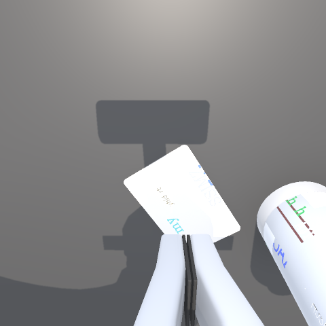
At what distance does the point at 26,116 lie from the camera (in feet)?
0.553

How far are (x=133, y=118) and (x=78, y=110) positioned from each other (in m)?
0.036

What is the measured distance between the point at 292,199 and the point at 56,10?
0.186 meters

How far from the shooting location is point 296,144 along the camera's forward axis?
0.581ft

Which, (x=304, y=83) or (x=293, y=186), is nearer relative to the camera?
(x=304, y=83)

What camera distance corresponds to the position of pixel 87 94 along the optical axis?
163 mm

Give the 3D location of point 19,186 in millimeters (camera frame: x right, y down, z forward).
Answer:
(-107, 18, 191)

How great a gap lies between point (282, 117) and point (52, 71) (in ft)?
0.485

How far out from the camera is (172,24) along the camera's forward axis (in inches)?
5.78

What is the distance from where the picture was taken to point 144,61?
15.5 cm

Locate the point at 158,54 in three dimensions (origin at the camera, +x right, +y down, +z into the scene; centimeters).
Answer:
(-0.3, -6.4, 15.4)

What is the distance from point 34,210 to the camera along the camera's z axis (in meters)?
0.199

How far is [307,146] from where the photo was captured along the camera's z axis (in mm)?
178

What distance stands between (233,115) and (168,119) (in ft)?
0.137

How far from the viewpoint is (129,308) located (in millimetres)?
245
